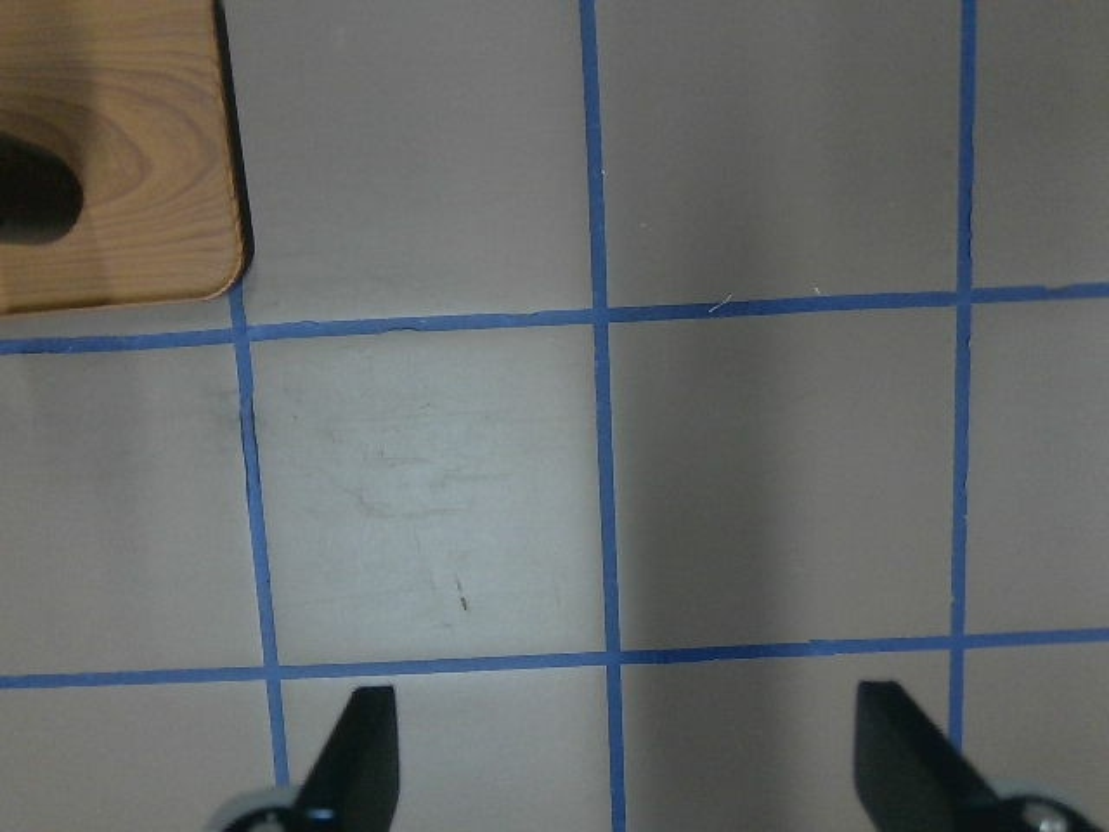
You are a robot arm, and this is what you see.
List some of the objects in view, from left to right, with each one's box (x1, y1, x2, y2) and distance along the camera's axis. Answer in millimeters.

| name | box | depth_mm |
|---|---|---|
| wooden tray | [0, 0, 251, 314] | 517 |
| black cylinder | [0, 133, 83, 243] | 479 |

